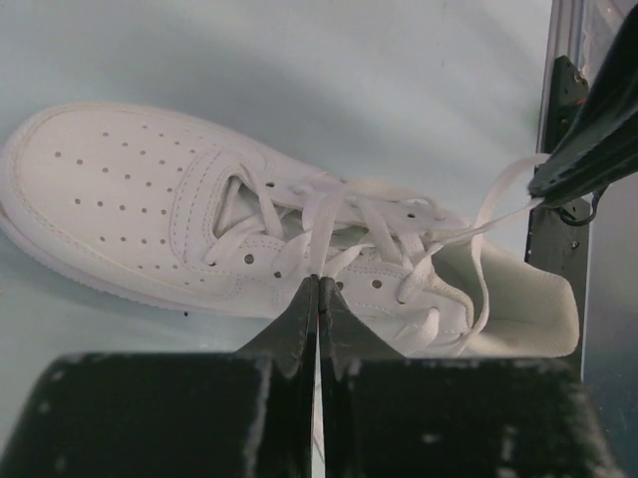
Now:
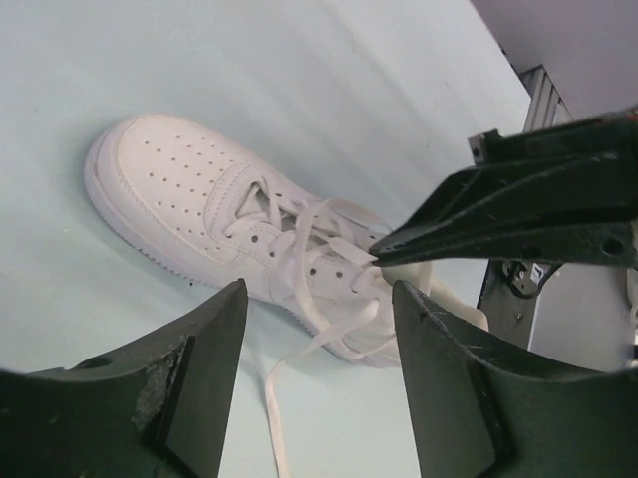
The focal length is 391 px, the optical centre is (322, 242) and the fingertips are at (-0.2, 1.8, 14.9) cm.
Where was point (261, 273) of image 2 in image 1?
[269, 298]
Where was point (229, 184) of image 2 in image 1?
[196, 189]
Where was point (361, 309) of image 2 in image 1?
[417, 325]
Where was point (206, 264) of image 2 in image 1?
[193, 299]
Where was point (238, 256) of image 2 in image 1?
[232, 285]
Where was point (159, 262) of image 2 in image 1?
[135, 301]
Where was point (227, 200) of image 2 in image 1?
[198, 213]
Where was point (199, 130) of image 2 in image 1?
[137, 116]
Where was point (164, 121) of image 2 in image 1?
[80, 115]
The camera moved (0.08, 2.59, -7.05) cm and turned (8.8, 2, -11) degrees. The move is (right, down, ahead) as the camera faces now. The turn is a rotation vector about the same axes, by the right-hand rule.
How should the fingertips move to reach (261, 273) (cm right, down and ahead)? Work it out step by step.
Match in image 1: (269, 298)
Lens distortion: small
Without the rotation = (269, 298) rotated by (-8.8, -2, 11) degrees = (237, 348)
Parallax in y = 348 − 273 = 75 px
Pixels from centre = 348 − 242 = 106 px
Depth = (focal length × move down − pixels from centre × move ahead) / parallax = (391 × 2.59 − 106 × (-7.05)) / 75 = (1012.69 − (-747.3)) / 75 = 1759.99 / 75 = 23.5 cm
Right of the camera = (x − centre x) × depth / focal length = (261 − 322) × 23.5 / 391 = -3.7 cm
Down from the camera = (y − centre y) × depth / focal length = (273 − 242) × 23.5 / 391 = 1.9 cm
From the fingertips = (right, down, depth) − fingertips = (-3.7, 1.9, 23.5) − (-0.2, 1.8, 14.9) = (-3.5, 0.1, 8.6) cm
Between the fingers? no
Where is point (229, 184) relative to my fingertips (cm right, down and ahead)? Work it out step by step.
Match in image 1: (196, 189)
Lens distortion: small
Without the rotation = (196, 189) rotated by (-8.8, -2, 11) degrees = (189, 224)
Parallax in x = 189 − 229 = -40 px
Pixels from centre = 189 − 322 = -133 px
Depth = (focal length × move right − pixels from centre × move ahead) / parallax = (391 × 0.08 − (-133) × (-7.05)) / (-40) = (31.28 − 937.65) / (-40) = -906.37 / (-40) = 22.7 cm
Right of the camera = (x − centre x) × depth / focal length = (229 − 322) × 22.7 / 391 = -5.4 cm
Down from the camera = (y − centre y) × depth / focal length = (184 − 242) × 22.7 / 391 = -3.4 cm
From the fingertips = (right, down, depth) − fingertips = (-5.4, -3.4, 22.7) − (-0.2, 1.8, 14.9) = (-5.2, -5.2, 7.8) cm
Between the fingers? no
